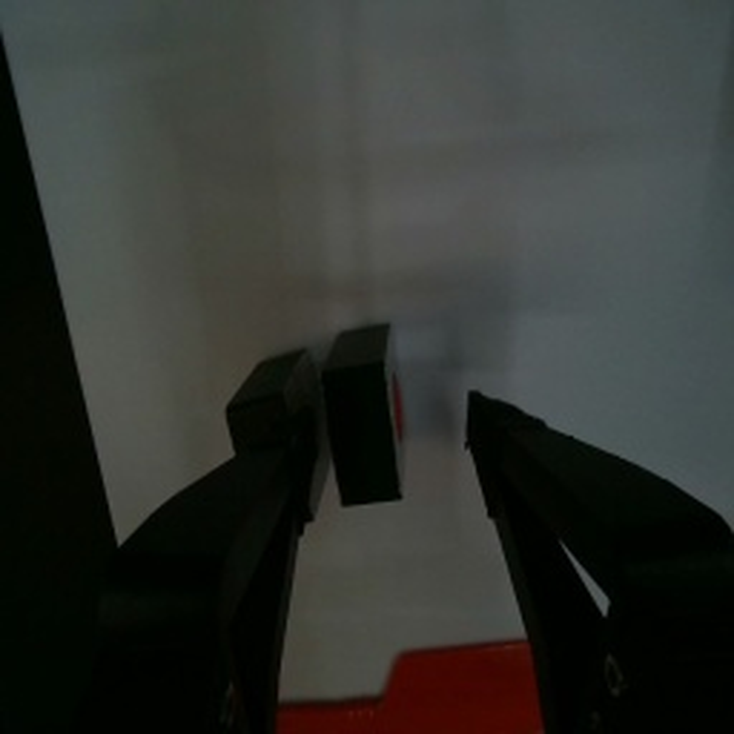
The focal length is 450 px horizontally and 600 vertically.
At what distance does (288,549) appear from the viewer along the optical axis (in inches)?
4.57

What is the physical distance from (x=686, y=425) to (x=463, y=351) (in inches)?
3.54

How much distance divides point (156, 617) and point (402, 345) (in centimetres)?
12.1

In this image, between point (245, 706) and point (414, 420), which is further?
point (414, 420)

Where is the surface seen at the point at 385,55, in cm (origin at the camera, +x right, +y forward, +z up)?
(0.5, 15.2, 8.0)

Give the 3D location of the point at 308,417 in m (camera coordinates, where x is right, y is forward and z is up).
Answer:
(-0.019, 0.136, -0.011)

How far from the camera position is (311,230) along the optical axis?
16.8 cm

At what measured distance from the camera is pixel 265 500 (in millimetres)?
94

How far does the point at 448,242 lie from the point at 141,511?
0.162 meters

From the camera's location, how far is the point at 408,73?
0.502ft

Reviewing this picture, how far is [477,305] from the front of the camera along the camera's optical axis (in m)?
0.171

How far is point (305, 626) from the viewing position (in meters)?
0.215

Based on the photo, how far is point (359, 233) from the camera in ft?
0.550

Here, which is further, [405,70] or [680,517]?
[405,70]

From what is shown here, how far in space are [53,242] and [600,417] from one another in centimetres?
22.3

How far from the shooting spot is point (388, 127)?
15.8 centimetres

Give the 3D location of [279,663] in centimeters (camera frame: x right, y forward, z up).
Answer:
(-2.1, 10.5, -5.2)

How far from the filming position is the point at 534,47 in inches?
5.78

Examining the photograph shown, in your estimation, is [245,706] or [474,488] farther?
[474,488]

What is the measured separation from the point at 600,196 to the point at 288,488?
130mm

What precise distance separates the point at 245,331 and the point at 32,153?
93mm
